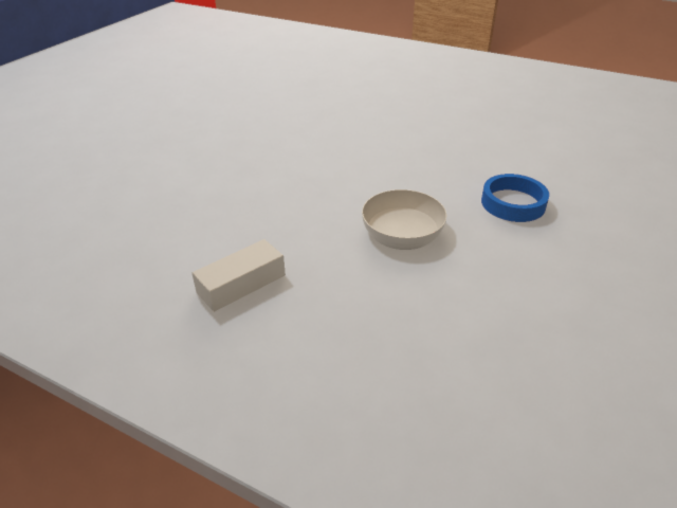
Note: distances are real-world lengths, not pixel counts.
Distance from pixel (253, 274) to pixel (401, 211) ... 254mm
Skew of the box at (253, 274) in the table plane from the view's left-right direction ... 39 deg
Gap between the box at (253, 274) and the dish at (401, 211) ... 127mm
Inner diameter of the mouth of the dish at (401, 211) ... 113mm
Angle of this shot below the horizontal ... 39 deg
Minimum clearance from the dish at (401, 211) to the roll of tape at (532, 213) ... 77mm
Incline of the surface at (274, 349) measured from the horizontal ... 0 deg
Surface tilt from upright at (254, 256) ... 90 deg
